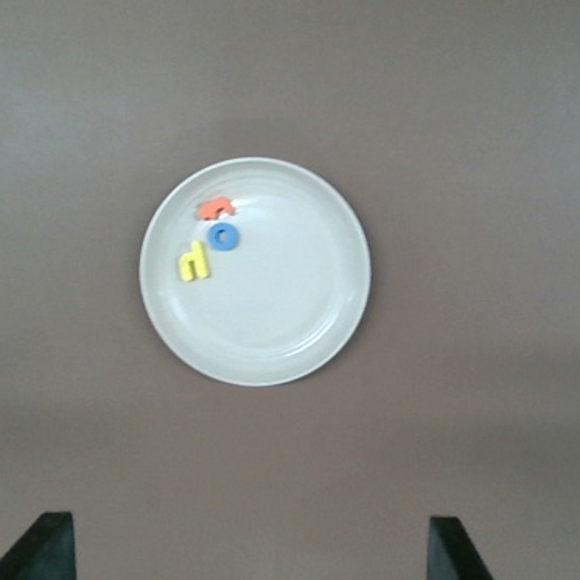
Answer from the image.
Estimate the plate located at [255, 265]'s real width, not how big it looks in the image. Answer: It's about 7.9 inches across.
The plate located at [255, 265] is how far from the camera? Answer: The depth is 21.3 inches.
